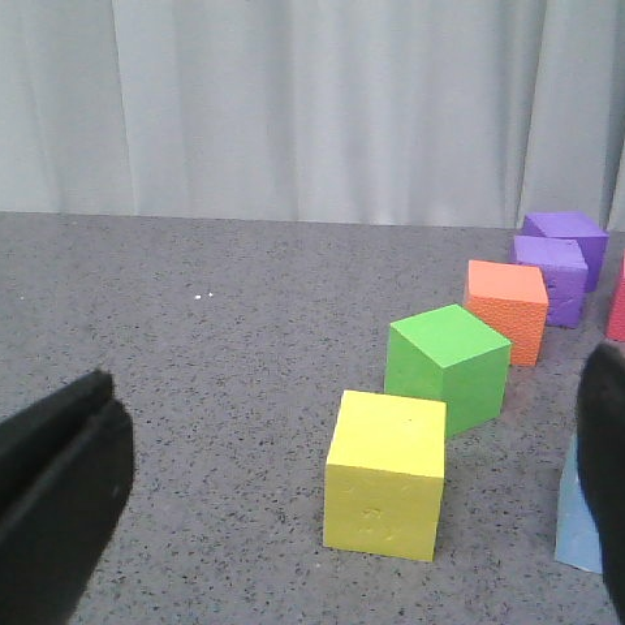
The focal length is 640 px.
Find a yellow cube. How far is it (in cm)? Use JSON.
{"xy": [386, 461], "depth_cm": 32.4}
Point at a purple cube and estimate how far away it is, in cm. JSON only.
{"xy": [570, 224], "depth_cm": 61.8}
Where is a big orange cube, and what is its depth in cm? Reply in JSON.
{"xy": [507, 296], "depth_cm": 48.7}
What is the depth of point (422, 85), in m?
0.684
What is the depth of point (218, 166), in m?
0.719
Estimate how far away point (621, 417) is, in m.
0.089
